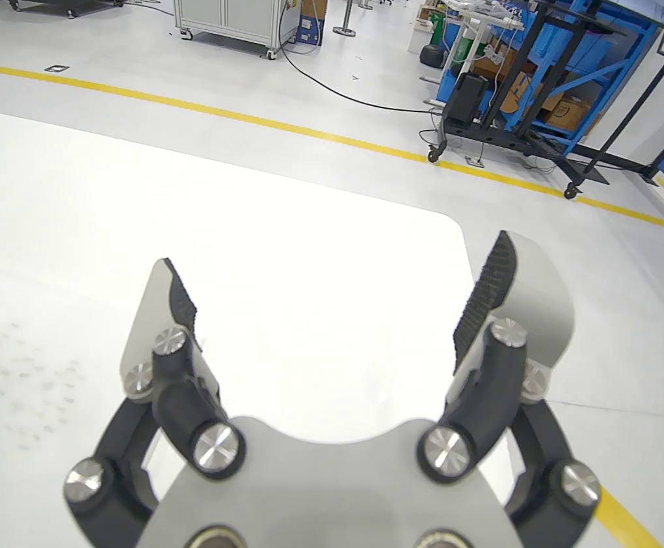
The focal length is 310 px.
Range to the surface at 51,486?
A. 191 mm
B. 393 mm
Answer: A
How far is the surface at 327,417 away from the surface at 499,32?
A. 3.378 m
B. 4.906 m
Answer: A
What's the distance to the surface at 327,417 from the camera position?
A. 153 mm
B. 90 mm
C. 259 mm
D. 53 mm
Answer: C
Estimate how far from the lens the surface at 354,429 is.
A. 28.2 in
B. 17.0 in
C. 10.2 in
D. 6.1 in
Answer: C
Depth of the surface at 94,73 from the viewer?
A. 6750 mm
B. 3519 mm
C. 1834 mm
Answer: C
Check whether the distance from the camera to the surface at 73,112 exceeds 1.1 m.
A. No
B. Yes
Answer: B
